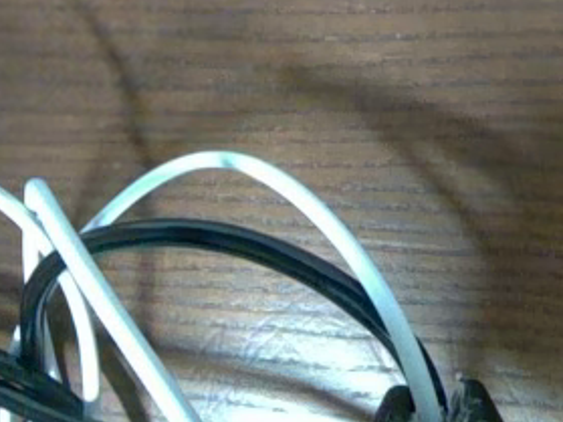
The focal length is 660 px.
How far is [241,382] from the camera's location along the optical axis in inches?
5.72

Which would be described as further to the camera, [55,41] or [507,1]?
[55,41]

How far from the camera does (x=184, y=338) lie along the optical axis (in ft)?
0.491

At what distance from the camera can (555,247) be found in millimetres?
123

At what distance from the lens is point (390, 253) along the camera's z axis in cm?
13.4

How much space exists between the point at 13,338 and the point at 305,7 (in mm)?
98

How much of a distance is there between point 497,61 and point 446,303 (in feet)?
0.165

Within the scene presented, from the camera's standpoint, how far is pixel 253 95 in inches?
5.70

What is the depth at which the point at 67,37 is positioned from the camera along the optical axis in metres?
0.160

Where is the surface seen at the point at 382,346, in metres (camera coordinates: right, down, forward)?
(0.021, 0.028, 0.133)

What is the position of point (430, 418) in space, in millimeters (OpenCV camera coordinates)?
(18, 26, 79)

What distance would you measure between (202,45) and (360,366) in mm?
77

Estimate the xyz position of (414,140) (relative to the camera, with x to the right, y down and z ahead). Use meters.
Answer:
(0.028, -0.015, 0.133)

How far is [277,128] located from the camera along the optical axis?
0.469 ft

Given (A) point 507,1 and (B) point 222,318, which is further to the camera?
(B) point 222,318

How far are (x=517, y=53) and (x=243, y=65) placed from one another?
0.058 metres

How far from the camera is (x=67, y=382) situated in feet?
0.516

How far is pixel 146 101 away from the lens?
15.3 cm

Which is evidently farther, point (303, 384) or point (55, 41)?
point (55, 41)

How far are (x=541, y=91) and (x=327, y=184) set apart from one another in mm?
48

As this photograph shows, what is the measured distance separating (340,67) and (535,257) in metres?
0.057
